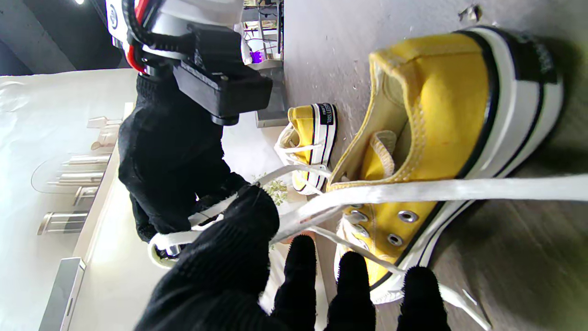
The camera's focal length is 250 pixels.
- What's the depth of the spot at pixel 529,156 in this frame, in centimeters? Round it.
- 10 cm
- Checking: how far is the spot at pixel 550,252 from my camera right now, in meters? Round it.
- 0.10 m
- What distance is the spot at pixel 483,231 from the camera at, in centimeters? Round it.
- 13 cm
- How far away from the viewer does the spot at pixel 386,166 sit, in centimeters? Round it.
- 13 cm
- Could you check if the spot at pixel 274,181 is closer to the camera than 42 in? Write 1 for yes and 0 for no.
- 1
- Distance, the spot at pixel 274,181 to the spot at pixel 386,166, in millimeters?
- 569 mm
